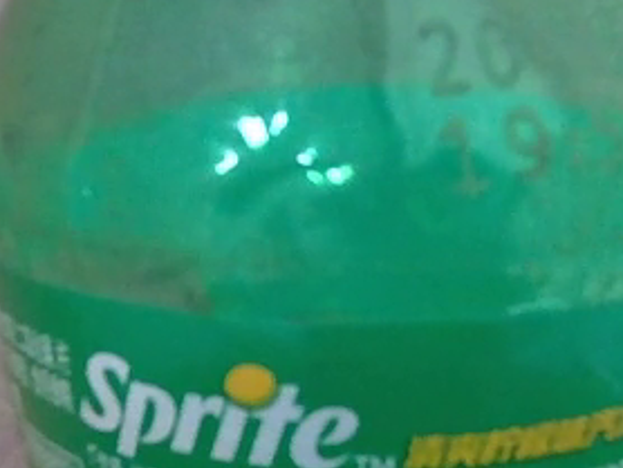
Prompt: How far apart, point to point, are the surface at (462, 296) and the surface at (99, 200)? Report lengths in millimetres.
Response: 22mm

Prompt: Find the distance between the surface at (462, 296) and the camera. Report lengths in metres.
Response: 0.05m

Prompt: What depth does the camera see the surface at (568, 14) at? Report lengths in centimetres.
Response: 5cm

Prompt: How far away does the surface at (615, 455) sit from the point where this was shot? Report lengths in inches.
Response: 2in

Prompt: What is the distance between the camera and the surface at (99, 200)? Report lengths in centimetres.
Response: 5cm

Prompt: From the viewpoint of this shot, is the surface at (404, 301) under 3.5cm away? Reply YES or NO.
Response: NO

